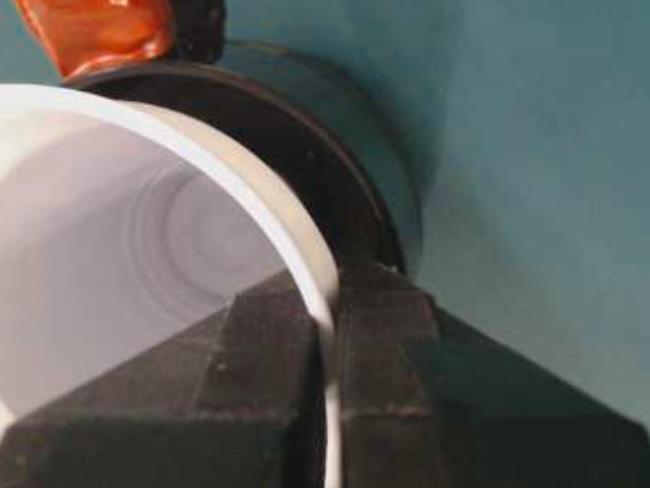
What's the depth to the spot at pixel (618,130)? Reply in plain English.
Around 211 mm.
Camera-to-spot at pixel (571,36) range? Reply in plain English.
It's about 208 mm away.
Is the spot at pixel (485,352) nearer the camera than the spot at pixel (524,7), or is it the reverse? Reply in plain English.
The spot at pixel (485,352) is nearer.
